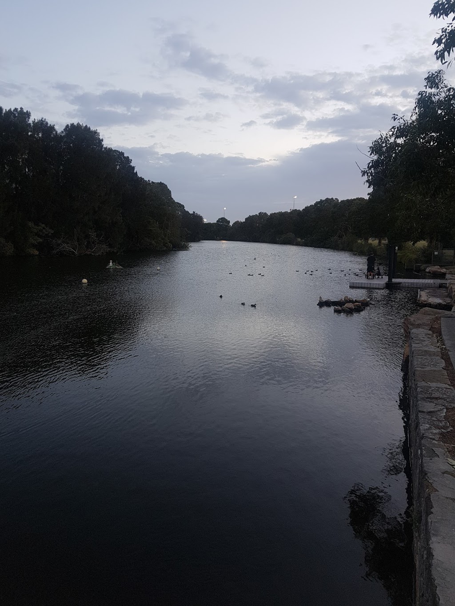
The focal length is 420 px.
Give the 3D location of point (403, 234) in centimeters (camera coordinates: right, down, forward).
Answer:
(2292, -896, 5462)

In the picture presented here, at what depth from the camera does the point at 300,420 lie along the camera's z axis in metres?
10.1

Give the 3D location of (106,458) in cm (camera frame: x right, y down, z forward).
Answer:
(-239, 308, 832)

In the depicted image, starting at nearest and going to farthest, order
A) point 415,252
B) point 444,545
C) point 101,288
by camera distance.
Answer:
1. point 444,545
2. point 101,288
3. point 415,252

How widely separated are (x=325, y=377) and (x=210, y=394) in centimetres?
380

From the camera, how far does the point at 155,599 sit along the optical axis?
519 cm

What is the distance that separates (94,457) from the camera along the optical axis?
835 cm

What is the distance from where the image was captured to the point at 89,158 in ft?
210

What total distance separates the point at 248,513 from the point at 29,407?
21.9 ft

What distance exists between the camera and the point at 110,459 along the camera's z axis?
827 centimetres

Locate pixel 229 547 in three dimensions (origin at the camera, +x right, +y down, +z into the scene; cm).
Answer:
(2, 353, 606)

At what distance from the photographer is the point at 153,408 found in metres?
10.7

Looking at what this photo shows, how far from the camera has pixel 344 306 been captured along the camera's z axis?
24141 millimetres

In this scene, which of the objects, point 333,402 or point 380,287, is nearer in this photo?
point 333,402

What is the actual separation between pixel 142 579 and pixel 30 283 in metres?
30.8

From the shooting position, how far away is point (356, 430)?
31.5 feet

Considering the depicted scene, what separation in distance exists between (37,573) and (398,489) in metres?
5.82

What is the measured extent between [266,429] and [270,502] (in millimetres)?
2626

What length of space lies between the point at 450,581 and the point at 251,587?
271 cm

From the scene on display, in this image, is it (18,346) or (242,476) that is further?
(18,346)

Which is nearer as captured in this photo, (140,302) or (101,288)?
(140,302)

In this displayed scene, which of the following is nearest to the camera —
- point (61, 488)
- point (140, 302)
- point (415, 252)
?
point (61, 488)

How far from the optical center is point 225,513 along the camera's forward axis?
6.75m
